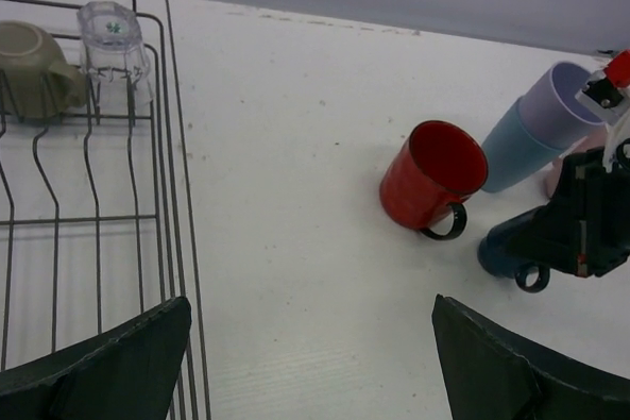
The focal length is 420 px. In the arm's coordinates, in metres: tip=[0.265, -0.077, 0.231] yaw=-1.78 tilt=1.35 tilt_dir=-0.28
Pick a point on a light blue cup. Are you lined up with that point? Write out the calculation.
Light blue cup: at (516, 154)
Spot straight below the gripper: (240, 412)
Gap right in the image: about 0.266 m
Gap up in the image: about 0.267 m
Image right, in the arm's axes = (cos(yaw), sin(yaw)) = (cos(-1.78), sin(-1.78)) = (-0.208, -0.978)
Image up, in the arm's axes = (-sin(yaw), cos(yaw)) = (0.978, -0.208)
Move = gap right * image right + gap up * image up = 0.266 * (-0.208, -0.978) + 0.267 * (0.978, -0.208) = (0.206, -0.316) m
Target = tip + move = (0.265, -0.077) + (0.206, -0.316) = (0.471, -0.393) m
Distance to move = sqrt(0.206^2 + (-0.316)^2) = 0.377 m
Lined up (within 0.02 m)? 0.377 >= 0.02, so no
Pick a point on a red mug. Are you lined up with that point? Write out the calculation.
Red mug: at (422, 188)
Spot straight below the gripper: (240, 412)
Gap right in the image: about 0.145 m
Gap up in the image: about 0.198 m
Image right, in the arm's axes = (cos(yaw), sin(yaw)) = (cos(-1.78), sin(-1.78)) = (-0.208, -0.978)
Image up, in the arm's axes = (-sin(yaw), cos(yaw)) = (0.978, -0.208)
Move = gap right * image right + gap up * image up = 0.145 * (-0.208, -0.978) + 0.198 * (0.978, -0.208) = (0.163, -0.183) m
Target = tip + move = (0.265, -0.077) + (0.163, -0.183) = (0.428, -0.260) m
Distance to move = sqrt(0.163^2 + (-0.183)^2) = 0.245 m
Lined up (within 0.02 m)? 0.245 >= 0.02, so no
